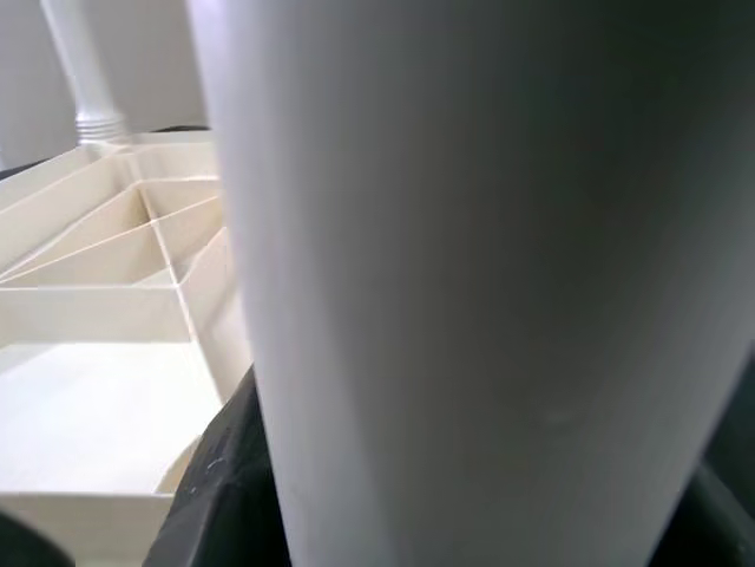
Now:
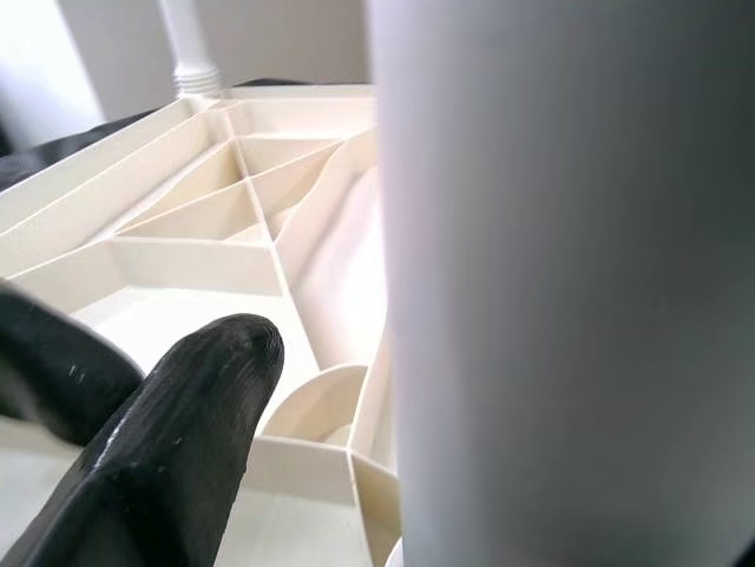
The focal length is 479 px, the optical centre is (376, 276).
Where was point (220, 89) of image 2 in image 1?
[127, 134]
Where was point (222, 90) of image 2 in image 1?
[130, 135]
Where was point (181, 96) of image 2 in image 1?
[83, 142]
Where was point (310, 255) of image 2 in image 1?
[224, 295]
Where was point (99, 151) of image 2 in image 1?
out of view
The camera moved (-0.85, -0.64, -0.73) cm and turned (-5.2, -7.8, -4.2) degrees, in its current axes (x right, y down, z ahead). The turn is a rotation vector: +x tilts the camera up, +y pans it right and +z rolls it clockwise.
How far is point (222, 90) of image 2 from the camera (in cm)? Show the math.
In image 1: (130, 135)
Lens distortion: small
Corrected for the turn = (130, 135) rotated by (5.2, 7.8, 4.2) degrees = (213, 81)
Shift in x = 213 − 222 = -9 px, too small to triangulate
Depth by eye ≈ 48.2 cm
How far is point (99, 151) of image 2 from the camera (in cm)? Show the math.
In image 1: out of view, so can't triangulate
Depth by eye ≈ 37.2 cm
